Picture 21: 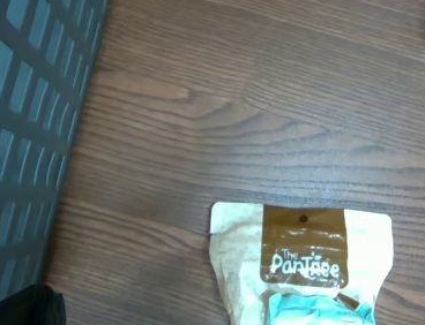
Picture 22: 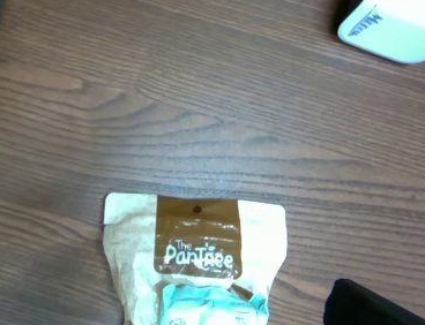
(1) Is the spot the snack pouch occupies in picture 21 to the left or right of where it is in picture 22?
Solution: right
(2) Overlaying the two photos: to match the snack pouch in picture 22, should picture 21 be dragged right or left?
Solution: left
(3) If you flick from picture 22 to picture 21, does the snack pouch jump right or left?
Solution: right
